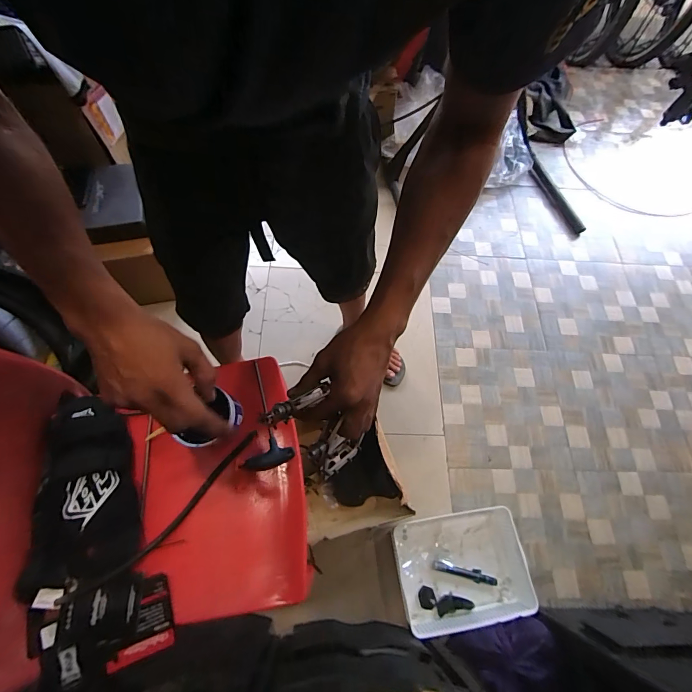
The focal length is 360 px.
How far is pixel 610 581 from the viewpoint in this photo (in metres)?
1.013

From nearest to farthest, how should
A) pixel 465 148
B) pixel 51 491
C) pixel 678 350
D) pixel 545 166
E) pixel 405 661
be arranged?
1. pixel 465 148
2. pixel 51 491
3. pixel 405 661
4. pixel 678 350
5. pixel 545 166

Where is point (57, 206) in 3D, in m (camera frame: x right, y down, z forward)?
(-0.273, -0.132, 0.342)

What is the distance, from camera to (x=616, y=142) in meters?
1.916

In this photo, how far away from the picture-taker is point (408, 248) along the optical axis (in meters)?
0.390

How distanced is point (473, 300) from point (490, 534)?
2.589 ft

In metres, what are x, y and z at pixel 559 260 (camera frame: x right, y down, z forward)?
(0.876, -0.351, 1.479)

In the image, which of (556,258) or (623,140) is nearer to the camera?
(556,258)

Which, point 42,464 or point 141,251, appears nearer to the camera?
point 42,464

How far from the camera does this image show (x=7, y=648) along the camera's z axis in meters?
0.475

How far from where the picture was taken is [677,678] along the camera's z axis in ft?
1.942

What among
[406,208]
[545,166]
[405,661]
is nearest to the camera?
[406,208]

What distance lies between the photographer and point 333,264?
75.6cm

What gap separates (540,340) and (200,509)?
1.217 metres

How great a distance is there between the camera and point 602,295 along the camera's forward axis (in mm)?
1407

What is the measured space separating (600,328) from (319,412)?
1.389 metres

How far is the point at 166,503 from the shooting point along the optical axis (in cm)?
63.1

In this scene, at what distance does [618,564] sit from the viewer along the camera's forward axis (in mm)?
1037

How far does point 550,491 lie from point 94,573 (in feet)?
3.775

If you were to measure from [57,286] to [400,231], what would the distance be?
0.341 metres

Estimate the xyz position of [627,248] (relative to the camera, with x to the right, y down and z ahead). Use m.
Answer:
(1.204, -0.418, 1.544)

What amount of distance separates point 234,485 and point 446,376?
810 millimetres

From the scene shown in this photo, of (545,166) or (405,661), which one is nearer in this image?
(405,661)
